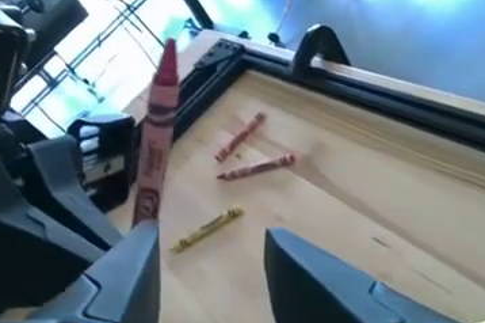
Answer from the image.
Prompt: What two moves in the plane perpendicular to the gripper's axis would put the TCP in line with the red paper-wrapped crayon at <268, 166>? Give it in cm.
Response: Right by 8.2 centimeters, down by 10.8 centimeters.

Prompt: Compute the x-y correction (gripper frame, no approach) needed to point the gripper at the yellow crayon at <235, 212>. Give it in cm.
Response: Right by 4.4 centimeters, down by 14.6 centimeters.

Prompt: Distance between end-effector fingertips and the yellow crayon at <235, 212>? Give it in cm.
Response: Roughly 34.7 centimeters.

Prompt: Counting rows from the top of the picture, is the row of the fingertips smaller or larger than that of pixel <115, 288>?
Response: Smaller.

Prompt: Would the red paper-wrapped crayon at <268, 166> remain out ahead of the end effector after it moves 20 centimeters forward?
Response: Yes.

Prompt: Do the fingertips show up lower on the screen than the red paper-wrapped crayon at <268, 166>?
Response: Yes.

